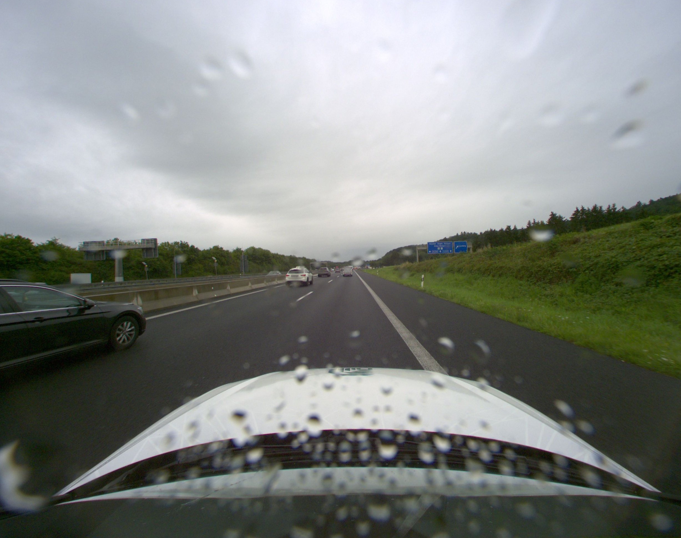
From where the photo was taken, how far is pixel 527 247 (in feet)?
54.0

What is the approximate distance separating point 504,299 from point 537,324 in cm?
510

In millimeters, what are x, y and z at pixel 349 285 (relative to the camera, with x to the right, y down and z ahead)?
(837, 1443, 23712)

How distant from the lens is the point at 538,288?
36.8 feet

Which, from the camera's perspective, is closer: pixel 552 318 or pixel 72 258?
pixel 552 318

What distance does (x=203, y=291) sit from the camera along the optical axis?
1404cm

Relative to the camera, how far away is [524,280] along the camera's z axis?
13.2 metres

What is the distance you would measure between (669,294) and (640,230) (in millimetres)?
4811

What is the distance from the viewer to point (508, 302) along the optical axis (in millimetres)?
9943

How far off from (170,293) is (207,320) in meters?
4.61

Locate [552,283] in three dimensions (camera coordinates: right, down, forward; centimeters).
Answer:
(930, 62, 1160)

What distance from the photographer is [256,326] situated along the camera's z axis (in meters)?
7.35

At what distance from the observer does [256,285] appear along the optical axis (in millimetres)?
21419

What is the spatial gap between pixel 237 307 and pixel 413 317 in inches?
279

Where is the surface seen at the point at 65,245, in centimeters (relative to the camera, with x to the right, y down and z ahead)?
(-6067, -506, 6082)

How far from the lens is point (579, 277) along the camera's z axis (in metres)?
9.84

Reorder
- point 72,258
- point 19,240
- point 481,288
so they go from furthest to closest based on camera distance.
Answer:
point 72,258 > point 19,240 > point 481,288

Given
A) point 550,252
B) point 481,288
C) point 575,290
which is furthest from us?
point 481,288

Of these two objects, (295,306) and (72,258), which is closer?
(295,306)

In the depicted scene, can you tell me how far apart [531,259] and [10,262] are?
85590 mm

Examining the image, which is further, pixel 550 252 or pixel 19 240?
pixel 19 240

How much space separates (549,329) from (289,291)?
14788mm

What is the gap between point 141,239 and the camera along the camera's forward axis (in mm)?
50764
